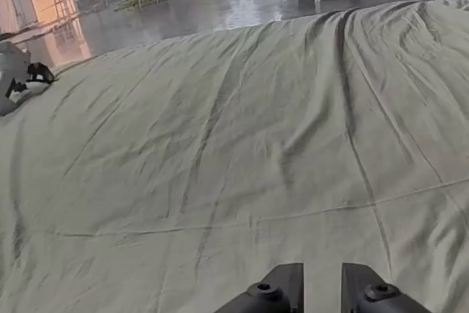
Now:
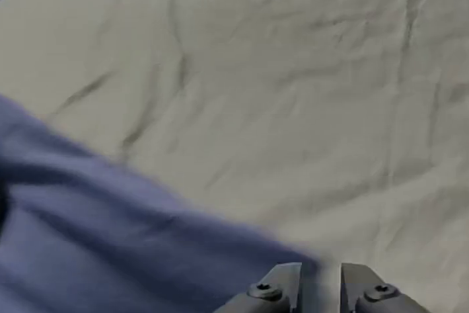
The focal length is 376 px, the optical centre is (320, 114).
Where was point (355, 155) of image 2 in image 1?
[134, 299]
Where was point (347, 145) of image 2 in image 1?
[129, 289]
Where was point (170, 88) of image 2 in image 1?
[9, 257]
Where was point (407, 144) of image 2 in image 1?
[176, 278]
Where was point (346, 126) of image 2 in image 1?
[130, 271]
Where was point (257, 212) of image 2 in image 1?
out of view
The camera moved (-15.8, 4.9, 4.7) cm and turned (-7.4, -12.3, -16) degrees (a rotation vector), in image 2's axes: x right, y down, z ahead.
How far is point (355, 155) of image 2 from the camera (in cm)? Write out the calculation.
Same point in image 1: (134, 299)
Lens distortion: too large to triangulate
Estimated depth ≈ 27.9 cm
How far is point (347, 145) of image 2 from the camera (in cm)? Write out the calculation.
Same point in image 1: (129, 289)
Lens distortion: too large to triangulate
Estimated depth ≈ 28.9 cm
